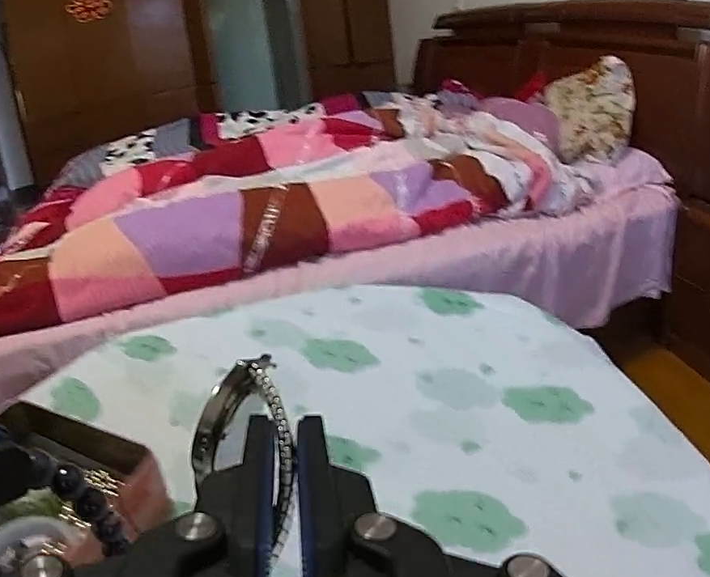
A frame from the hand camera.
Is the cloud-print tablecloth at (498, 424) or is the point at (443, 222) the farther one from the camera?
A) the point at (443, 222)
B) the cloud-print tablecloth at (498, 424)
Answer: A)
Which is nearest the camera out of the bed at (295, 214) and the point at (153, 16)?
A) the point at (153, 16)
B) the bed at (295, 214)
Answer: B)
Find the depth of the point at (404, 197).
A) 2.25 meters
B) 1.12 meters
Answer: B)
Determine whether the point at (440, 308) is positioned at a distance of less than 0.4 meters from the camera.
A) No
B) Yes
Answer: A)
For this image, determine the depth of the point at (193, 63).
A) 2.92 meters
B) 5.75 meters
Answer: A)
